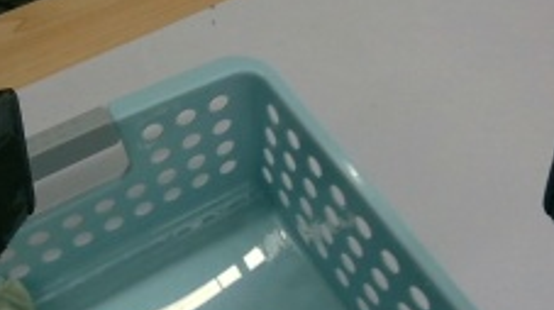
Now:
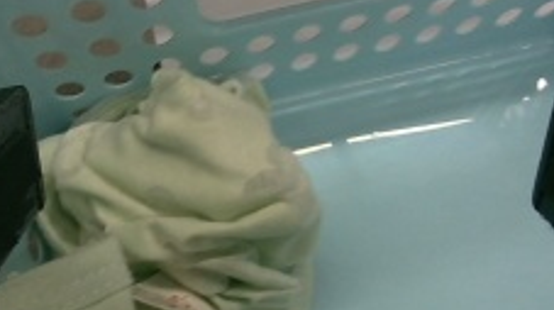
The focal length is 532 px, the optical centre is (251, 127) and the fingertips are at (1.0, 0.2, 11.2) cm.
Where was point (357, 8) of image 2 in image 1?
[68, 212]
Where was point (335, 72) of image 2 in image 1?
[85, 252]
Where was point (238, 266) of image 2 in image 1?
out of view
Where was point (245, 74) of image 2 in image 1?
[4, 278]
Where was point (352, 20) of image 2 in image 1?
[71, 220]
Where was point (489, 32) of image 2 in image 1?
[195, 193]
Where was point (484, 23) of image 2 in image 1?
[184, 189]
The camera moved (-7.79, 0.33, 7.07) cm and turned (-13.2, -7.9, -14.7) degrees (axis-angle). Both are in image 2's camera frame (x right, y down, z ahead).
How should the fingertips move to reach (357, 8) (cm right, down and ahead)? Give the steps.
In image 1: (68, 212)
Lens distortion: small
With the camera's turn undone = (68, 212) rotated by (13.2, 7.9, 14.7) degrees = (147, 51)
Disparity in x = 147 - 357 = -210 px
Pixels from centre = 147 - 251 = -104 px
Depth = (focal length · move right - pixels from centre · move ahead) / disparity = (532 · (-7.79) - (-104) · 7.07) / (-210) = (-4144.28 - (-735.28)) / (-210) = -3409 / (-210) = 16.2 cm
Right of the camera = (x - centre x) · depth / focal length = (357 - 251) · 16.2 / 532 = 3.2 cm
Down from the camera = (y - centre y) · depth / focal length = (8 - 127) · 16.2 / 532 = -3.6 cm
From the fingertips = (right, down, depth) - fingertips = (3.2, -3.6, 16.2) - (1.0, 0.2, 11.2) = (2.2, -3.8, 5.0) cm
Would closing now pinch that exact spot? no
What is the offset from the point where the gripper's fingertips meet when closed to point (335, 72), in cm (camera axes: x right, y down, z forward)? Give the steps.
In image 1: (85, 252)
Lens distortion: small
With the camera's turn undone = (85, 252) rotated by (13.2, 7.9, 14.7) degrees = (155, 92)
Disparity in x = 155 - 335 = -180 px
Pixels from centre = 155 - 251 = -96 px
Depth = (focal length · move right - pixels from centre · move ahead) / disparity = (532 · (-7.79) - (-96) · 7.07) / (-180) = (-4144.28 - (-678.72)) / (-180) = -3465.56 / (-180) = 19.3 cm
Right of the camera = (x - centre x) · depth / focal length = (335 - 251) · 19.3 / 532 = 3.0 cm
Down from the camera = (y - centre y) · depth / focal length = (72 - 127) · 19.3 / 532 = -2.0 cm
From the fingertips = (right, down, depth) - fingertips = (3.0, -2.0, 19.3) - (1.0, 0.2, 11.2) = (2.0, -2.2, 8.1) cm
Would closing now pinch that exact spot? no
